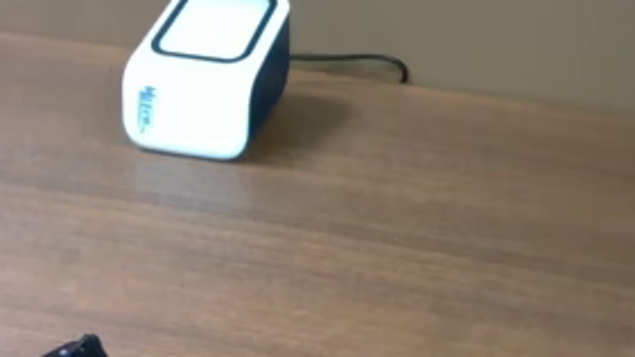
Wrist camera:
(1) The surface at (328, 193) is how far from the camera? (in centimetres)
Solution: 48.9
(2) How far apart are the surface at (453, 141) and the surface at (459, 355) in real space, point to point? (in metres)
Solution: 0.223
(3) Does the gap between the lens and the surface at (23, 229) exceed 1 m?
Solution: no
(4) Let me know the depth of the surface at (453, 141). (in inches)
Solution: 21.6
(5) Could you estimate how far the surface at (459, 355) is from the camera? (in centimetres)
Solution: 36.1
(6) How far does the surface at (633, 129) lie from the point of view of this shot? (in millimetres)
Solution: 562
